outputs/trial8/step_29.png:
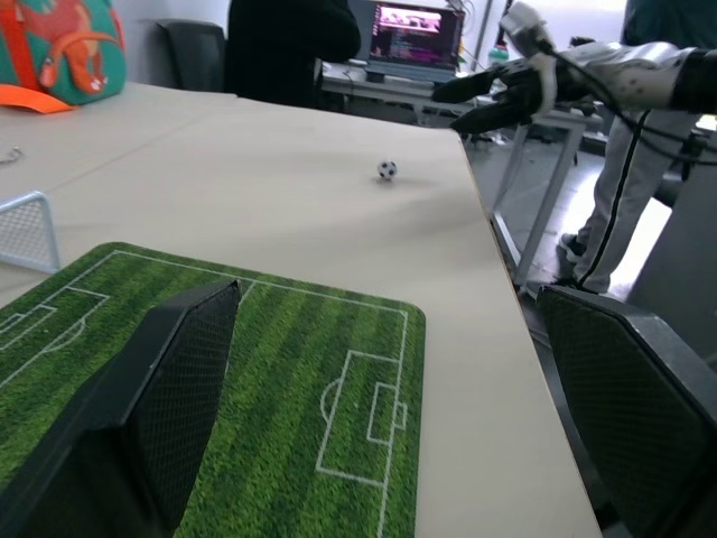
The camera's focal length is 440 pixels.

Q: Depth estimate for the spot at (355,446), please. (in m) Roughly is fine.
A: 0.20 metres.
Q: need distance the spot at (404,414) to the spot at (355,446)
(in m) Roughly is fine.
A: 0.03 metres.
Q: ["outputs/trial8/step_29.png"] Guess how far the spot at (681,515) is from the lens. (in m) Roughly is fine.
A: 0.06 metres.
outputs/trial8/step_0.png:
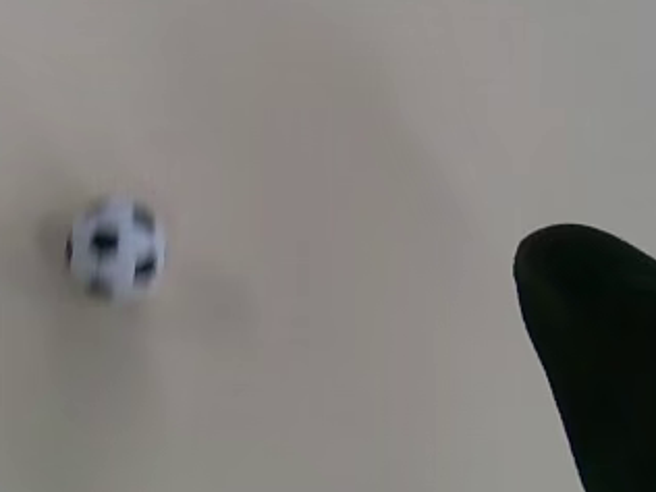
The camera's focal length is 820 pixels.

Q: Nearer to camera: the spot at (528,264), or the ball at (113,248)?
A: The spot at (528,264).
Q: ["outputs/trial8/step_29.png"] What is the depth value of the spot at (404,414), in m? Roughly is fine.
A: 0.22 metres.
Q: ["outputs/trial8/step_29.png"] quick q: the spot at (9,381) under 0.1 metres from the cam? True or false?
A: False.
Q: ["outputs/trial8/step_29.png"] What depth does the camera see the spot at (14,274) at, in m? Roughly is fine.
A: 0.28 metres.
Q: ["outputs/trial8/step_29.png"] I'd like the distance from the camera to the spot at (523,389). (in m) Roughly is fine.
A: 0.25 metres.
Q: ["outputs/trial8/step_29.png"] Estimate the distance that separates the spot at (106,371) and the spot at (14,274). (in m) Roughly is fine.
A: 0.28 metres.
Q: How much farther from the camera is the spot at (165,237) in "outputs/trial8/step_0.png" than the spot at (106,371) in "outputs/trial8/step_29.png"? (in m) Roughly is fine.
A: 0.13 metres.
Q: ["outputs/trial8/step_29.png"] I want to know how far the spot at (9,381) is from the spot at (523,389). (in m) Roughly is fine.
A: 0.26 metres.
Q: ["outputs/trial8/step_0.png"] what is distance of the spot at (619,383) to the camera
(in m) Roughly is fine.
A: 0.08 metres.
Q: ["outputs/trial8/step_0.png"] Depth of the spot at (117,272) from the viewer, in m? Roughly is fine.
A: 0.19 metres.
